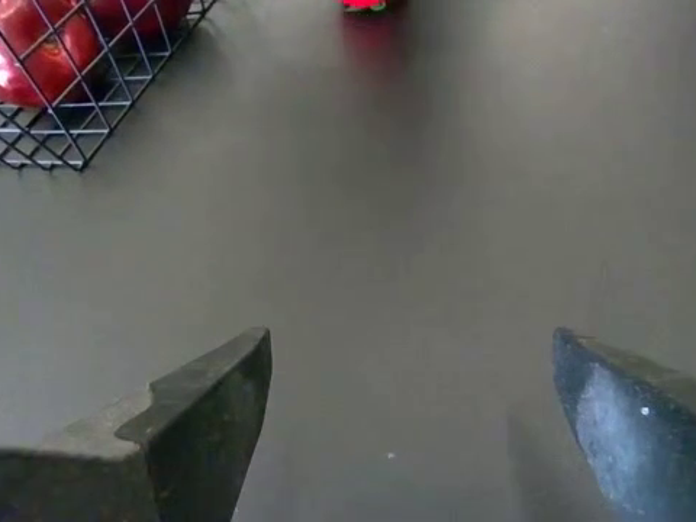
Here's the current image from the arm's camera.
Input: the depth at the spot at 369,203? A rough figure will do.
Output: 22 cm
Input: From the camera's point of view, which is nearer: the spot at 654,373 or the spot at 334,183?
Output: the spot at 654,373
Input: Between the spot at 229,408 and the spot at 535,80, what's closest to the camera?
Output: the spot at 229,408
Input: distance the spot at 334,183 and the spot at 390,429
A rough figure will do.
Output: 12 cm
